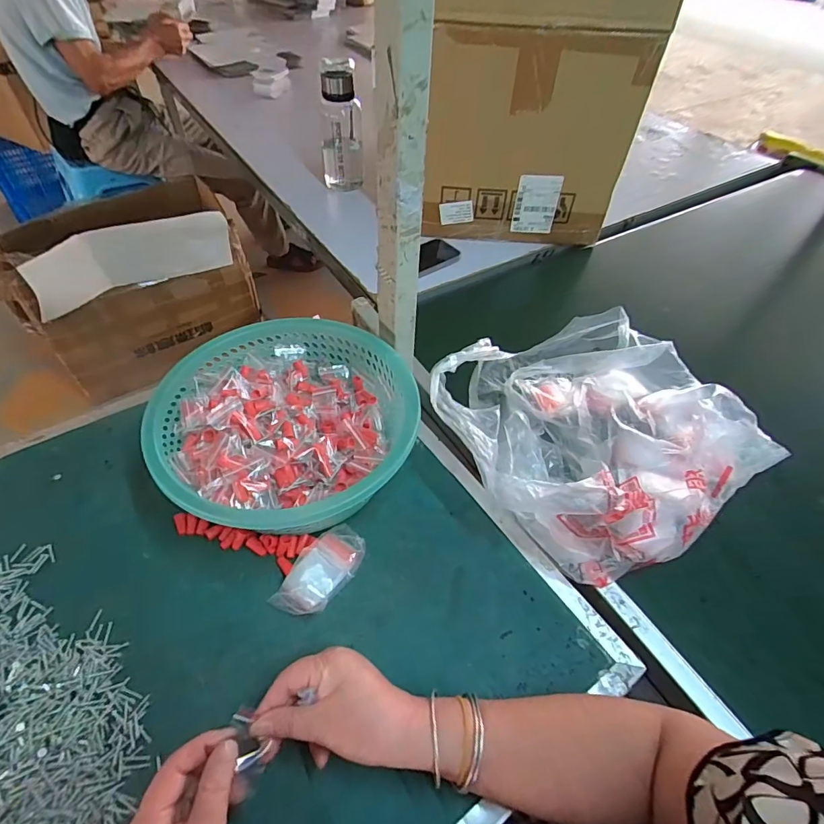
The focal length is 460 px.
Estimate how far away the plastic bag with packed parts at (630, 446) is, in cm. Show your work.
Edges: (478, 340), (680, 555)
True size ≈ 34.4 cm
Size in the image = √((680 - 478)² + (555 - 340)²) = 295 px
Depth = focal length · true size / size in the image = 460 · 34.4 / 295 = 53.6 cm
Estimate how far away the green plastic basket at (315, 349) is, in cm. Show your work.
Edges: (140, 425), (418, 425)
True size ≈ 31.6 cm
Size in the image = 418 - 140 = 278 px
Depth = focal length · true size / size in the image = 460 · 31.6 / 278 = 52.3 cm
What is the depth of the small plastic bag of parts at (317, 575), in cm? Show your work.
Edges: (353, 531), (288, 612)
True size ≈ 10.3 cm
Size in the image = √((353 - 288)² + (612 - 531)²) = 104 px
Depth = focal length · true size / size in the image = 460 · 10.3 / 104 = 45.6 cm
